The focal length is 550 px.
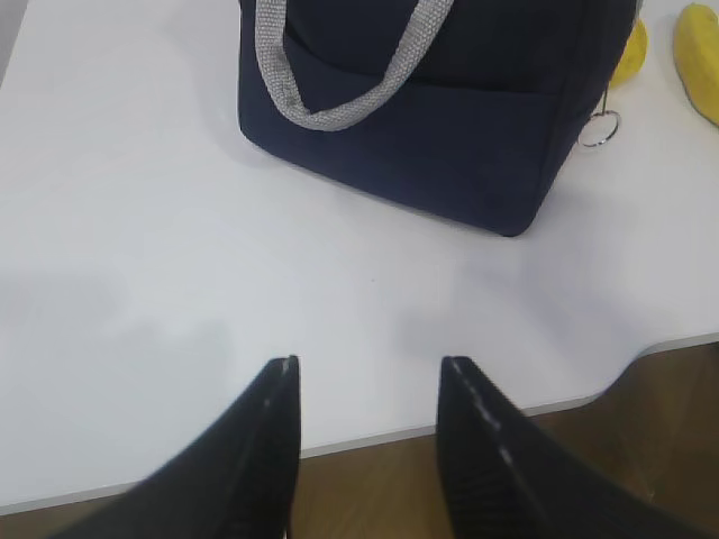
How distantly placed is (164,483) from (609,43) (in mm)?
278

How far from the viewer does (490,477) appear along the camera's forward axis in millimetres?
80

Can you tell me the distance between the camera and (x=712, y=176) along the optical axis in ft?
1.28

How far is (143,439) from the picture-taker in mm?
281

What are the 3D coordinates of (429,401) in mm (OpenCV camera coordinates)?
(38, 81, 297)

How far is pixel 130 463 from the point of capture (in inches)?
10.83

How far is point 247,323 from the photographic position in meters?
0.32

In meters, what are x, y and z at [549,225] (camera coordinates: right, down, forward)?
(0.125, -0.017, 0.363)

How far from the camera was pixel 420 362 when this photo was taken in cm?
30.9

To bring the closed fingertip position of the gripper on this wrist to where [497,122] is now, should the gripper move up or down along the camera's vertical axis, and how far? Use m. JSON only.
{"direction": "up", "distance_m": 0.104}

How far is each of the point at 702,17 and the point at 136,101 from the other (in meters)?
0.43

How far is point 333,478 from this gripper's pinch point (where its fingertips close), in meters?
0.18

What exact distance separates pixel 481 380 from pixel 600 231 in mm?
293

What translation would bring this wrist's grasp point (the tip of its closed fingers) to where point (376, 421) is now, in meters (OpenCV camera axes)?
(0.006, 0.054, 0.170)

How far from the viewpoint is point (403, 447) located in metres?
0.29

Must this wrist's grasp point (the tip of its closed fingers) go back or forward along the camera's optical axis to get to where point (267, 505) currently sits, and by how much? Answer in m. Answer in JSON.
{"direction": "back", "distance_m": 0.029}

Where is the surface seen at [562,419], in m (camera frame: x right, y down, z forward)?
(0.112, 0.093, 0.307)

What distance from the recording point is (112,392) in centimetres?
29.3

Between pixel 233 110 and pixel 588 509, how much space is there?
0.39m

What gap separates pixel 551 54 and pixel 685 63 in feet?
0.77

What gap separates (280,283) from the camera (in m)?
0.33

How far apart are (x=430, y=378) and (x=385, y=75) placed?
162 millimetres
